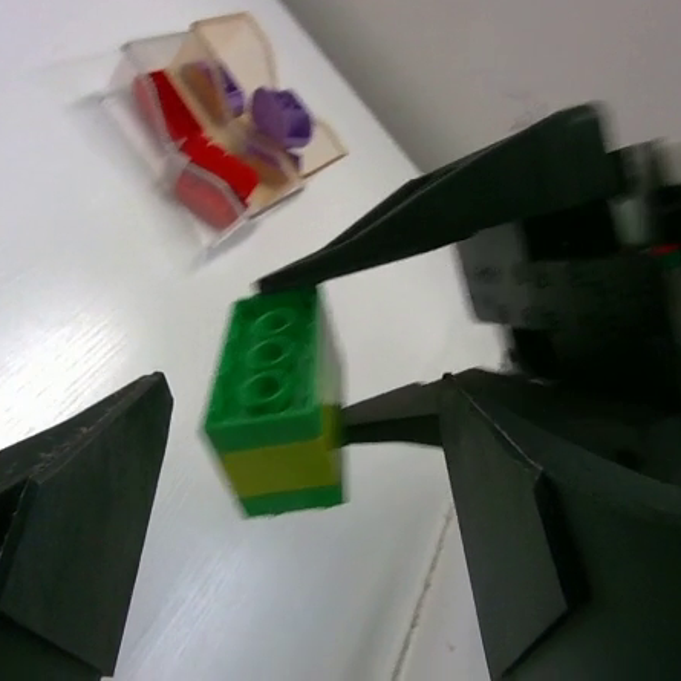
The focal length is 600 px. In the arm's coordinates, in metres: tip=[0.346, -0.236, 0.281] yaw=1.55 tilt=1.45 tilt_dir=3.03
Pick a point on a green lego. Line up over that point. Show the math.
Green lego: at (273, 409)
Spot straight below the gripper: (272, 406)
Gap right in the image ≈ 0.002 m
Gap up in the image ≈ 0.000 m
Image right, in the arm's axes = (cos(yaw), sin(yaw)) = (cos(1.55), sin(1.55)) = (0.021, 1.000)
Image up, in the arm's axes = (-sin(yaw), cos(yaw)) = (-1.000, 0.021)
Move = gap right × image right + gap up × image up = 0.002 × (0.021, 1.000) + 0.000 × (-1.000, 0.021) = (0.000, 0.002) m
Goal = tip + move = (0.346, -0.236) + (0.000, 0.002) = (0.346, -0.234) m
Distance to move = √(0.000² + 0.002²) = 0.002 m
Lined up before moving (within 0.02 m)? 0.002 < 0.02, so yes
